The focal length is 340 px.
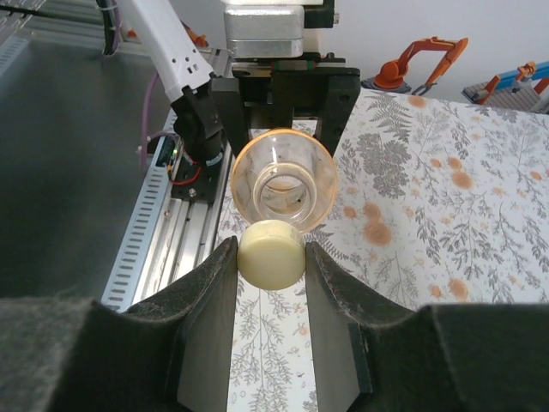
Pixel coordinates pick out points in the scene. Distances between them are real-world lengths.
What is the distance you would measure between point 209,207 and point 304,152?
0.385 metres

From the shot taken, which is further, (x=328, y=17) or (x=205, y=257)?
(x=205, y=257)

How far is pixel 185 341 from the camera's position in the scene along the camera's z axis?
0.061m

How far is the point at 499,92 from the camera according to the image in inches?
31.71

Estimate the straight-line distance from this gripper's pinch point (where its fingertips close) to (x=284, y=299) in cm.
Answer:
34.3

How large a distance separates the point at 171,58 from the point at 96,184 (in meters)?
0.243

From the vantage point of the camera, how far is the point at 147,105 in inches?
24.90

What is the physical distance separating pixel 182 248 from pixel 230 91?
327mm

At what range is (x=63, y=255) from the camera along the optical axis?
0.474 meters

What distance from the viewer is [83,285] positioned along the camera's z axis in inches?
17.92

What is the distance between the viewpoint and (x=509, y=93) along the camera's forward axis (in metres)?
0.808

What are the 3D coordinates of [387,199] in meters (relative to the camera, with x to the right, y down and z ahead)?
(0.193, -0.009, 0.587)

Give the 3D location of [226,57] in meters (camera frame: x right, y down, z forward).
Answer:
(-0.111, -0.331, 0.758)

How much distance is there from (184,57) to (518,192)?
0.630 metres

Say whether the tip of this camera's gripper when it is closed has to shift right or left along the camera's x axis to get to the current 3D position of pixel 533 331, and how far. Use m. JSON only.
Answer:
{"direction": "right", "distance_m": 0.027}

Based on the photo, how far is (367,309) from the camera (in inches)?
2.95

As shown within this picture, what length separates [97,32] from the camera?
757 millimetres

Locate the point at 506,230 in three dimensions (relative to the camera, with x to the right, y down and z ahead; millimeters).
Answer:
(397, 44, 576)

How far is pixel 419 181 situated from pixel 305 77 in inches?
17.94

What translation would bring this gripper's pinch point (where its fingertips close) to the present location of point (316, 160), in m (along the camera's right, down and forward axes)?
(0.024, -0.044, 0.036)

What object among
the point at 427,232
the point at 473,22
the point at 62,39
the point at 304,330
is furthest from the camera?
the point at 62,39

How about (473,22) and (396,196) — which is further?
(473,22)

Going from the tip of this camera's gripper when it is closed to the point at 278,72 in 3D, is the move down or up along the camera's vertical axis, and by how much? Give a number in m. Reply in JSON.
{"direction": "up", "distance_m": 0.109}

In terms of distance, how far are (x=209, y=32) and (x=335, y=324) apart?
2.609 ft

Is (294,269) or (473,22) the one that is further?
(473,22)

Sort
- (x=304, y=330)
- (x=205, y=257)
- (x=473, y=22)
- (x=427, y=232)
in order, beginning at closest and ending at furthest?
(x=304, y=330), (x=205, y=257), (x=427, y=232), (x=473, y=22)

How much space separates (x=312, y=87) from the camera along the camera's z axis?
0.242 m
